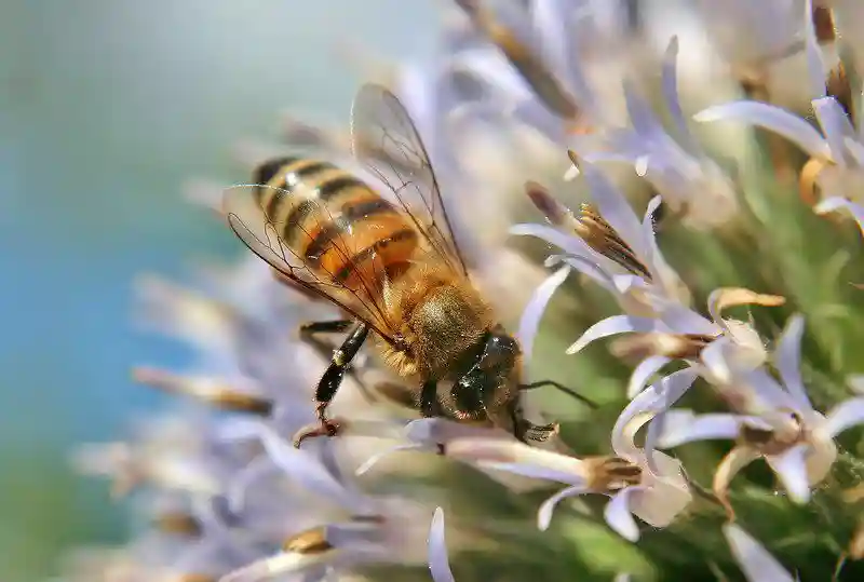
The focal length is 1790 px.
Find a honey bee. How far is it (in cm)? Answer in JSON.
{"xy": [386, 272], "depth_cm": 6.5}
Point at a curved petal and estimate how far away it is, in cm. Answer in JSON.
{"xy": [770, 123], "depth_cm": 5.9}
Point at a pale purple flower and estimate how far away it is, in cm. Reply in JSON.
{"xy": [593, 478], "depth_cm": 5.8}
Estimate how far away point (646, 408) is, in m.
0.057
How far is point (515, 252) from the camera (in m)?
0.069
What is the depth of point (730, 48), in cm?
6.6
